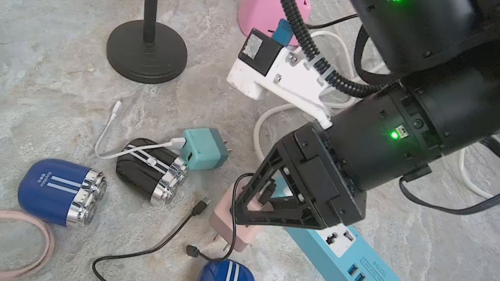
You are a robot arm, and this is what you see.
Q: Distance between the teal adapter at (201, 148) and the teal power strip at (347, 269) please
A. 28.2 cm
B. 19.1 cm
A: B
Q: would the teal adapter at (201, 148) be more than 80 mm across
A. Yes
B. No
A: B
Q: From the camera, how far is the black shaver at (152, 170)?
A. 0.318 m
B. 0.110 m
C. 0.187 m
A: A
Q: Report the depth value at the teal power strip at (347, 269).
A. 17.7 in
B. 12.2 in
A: B
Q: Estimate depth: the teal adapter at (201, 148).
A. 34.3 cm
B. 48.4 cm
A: A
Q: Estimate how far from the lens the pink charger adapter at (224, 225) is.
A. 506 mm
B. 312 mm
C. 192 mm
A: B
